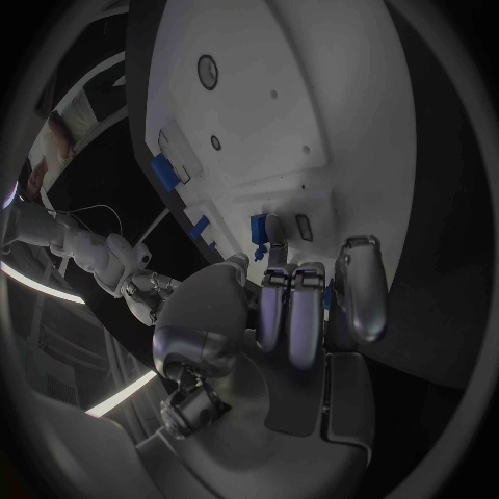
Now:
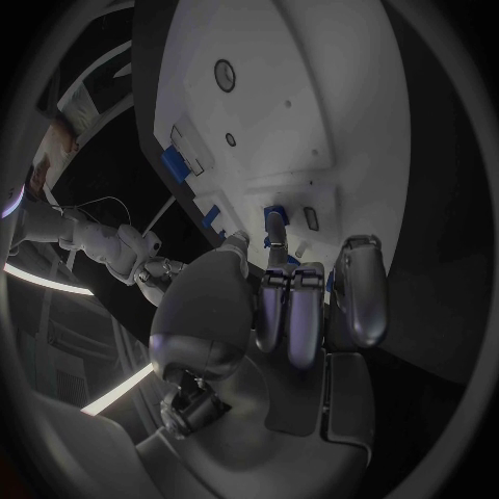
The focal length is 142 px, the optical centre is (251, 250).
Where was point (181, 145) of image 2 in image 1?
[168, 151]
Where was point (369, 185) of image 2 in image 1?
[369, 186]
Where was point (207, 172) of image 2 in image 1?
[194, 179]
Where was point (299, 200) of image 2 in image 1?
[291, 207]
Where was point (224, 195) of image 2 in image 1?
[212, 205]
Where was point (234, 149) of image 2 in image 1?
[220, 153]
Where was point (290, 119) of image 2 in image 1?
[278, 112]
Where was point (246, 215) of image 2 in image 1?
[236, 226]
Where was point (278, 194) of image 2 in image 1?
[267, 202]
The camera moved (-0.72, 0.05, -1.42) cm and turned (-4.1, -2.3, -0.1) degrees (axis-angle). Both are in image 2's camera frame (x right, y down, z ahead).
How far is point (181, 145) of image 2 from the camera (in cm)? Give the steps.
Match in image 1: (168, 151)
Lens distortion: too large to triangulate
Estimated depth ~ 16.6 cm
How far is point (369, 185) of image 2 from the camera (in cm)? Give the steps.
Match in image 1: (369, 186)
Lens distortion: too large to triangulate
Estimated depth ~ 7.3 cm
